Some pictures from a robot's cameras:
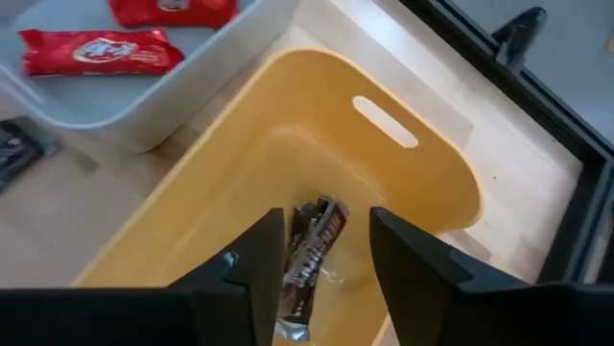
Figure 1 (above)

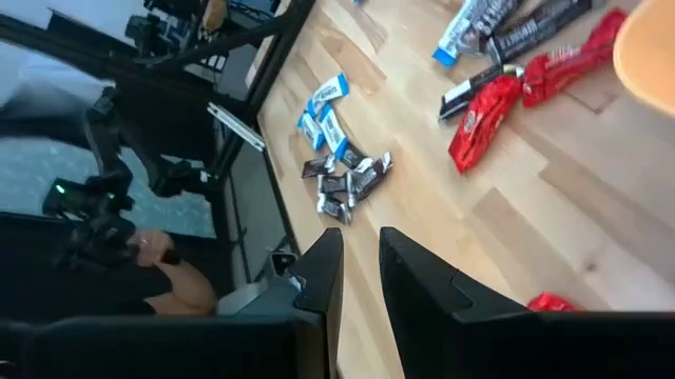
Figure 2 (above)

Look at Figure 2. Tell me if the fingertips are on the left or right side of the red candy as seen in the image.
Left.

